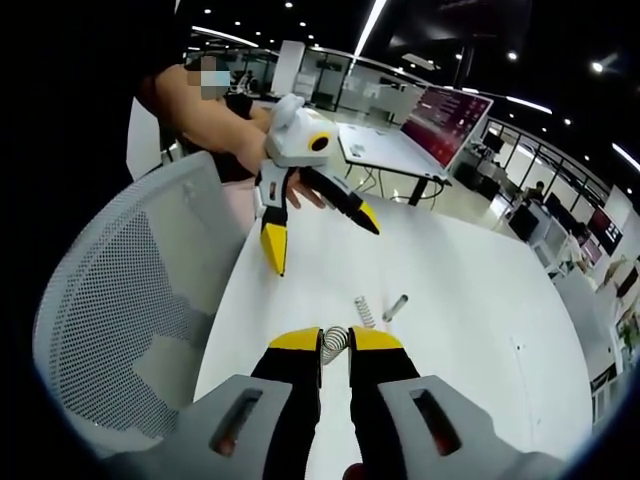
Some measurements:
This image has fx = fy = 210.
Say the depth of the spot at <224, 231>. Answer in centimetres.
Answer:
The spot at <224, 231> sits about 31 centimetres away.
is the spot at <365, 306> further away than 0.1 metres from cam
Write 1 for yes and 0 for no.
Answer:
1
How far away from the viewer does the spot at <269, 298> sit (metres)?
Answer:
Around 0.28 metres.
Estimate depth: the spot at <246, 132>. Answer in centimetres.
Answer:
I'd estimate 24 centimetres.
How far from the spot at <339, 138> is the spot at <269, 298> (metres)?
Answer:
About 0.43 metres, straight-line.
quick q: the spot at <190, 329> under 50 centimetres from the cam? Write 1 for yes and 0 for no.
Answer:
1
